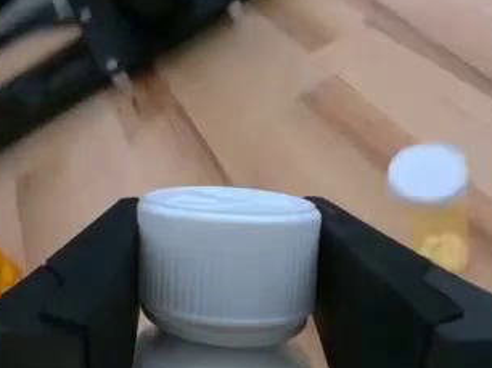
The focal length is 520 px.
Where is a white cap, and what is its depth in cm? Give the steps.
Pixel: (225, 237)
Edges: (141, 262), (316, 271)
Size in the image = sqrt((316 - 141)^2 + (271 - 262)^2) = 175 px
Actual size ≈ 3.0 cm
Depth = focal length * actual size / size in the image = 520 * 3.0 / 175 = 8.9 cm
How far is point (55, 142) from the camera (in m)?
0.411
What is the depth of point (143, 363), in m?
0.088
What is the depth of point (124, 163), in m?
0.358
